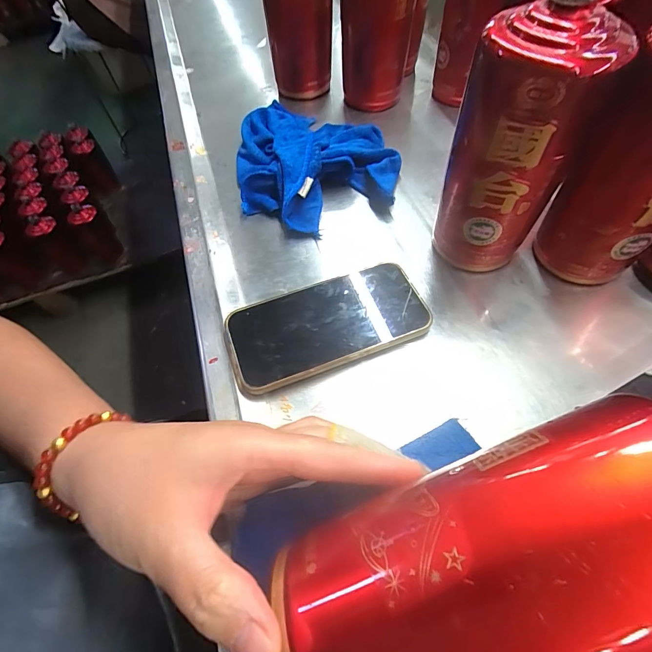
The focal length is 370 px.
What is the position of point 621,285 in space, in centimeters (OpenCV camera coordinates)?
(25.2, -3.5, 31.8)

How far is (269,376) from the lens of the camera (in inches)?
10.92

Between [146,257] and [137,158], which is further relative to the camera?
[137,158]

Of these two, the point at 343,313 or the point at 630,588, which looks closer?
the point at 630,588

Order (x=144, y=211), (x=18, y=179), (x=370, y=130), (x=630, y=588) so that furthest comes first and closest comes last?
(x=144, y=211)
(x=18, y=179)
(x=370, y=130)
(x=630, y=588)

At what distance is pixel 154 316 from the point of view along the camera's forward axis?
45.56 inches

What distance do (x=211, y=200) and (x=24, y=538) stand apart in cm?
32.9

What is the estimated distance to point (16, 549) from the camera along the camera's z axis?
16.4 centimetres

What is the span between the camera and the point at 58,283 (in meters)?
1.10

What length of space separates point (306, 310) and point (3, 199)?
121.9 centimetres

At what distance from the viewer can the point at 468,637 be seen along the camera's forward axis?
12.9 centimetres

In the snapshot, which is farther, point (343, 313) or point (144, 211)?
point (144, 211)

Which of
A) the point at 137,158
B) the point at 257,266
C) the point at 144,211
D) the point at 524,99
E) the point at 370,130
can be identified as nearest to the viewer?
the point at 524,99

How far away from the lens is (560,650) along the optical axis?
0.396 feet

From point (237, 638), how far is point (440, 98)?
570 mm

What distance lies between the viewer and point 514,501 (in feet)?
0.48

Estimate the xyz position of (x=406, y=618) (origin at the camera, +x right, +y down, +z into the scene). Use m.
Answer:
(0.029, 0.107, 0.136)

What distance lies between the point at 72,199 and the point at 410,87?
101.0 centimetres

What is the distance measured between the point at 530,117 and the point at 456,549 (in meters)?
0.23

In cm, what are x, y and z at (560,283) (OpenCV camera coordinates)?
(20.5, -3.7, 32.4)

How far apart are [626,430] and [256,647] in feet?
0.50

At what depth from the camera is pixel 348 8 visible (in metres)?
0.45

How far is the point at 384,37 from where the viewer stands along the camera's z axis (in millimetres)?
409
